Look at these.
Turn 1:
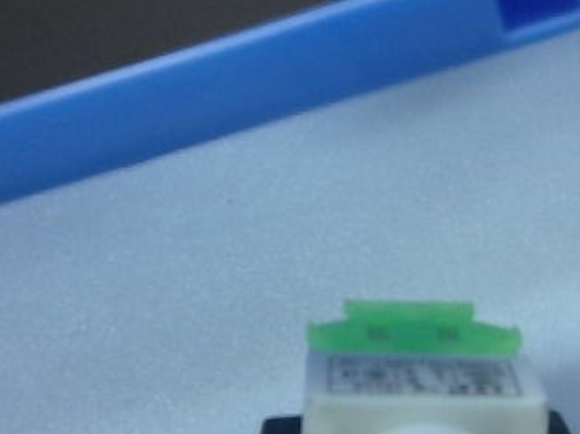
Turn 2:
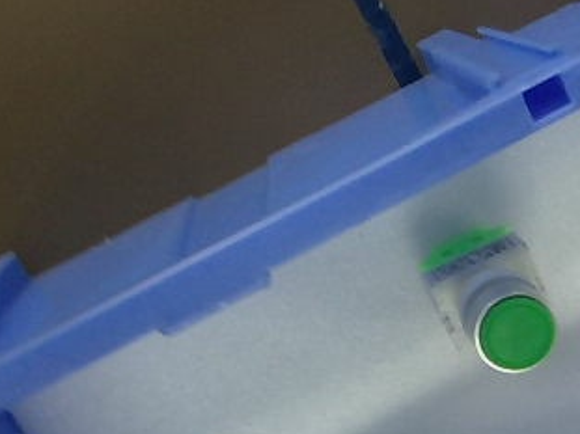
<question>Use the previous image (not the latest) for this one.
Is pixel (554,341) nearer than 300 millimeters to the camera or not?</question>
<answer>Yes.</answer>
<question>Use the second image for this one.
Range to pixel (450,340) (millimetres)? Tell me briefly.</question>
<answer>355 millimeters, roughly.</answer>
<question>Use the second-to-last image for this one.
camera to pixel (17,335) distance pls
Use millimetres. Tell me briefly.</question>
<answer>Maybe 250 millimeters.</answer>
